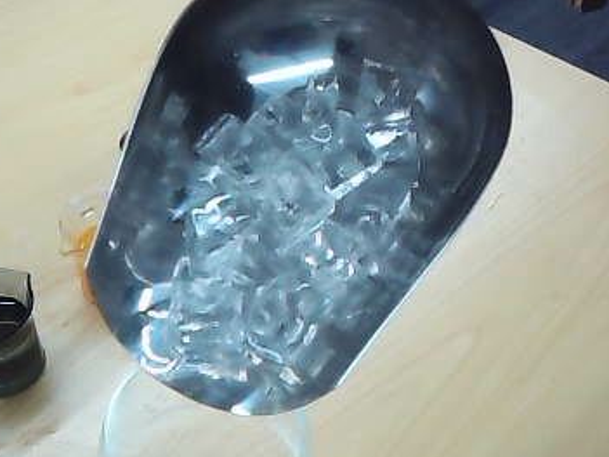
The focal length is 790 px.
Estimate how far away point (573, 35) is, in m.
2.175
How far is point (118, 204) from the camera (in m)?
0.261
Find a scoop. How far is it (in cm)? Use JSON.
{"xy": [320, 127], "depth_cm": 27.4}
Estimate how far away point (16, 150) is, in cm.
63.8
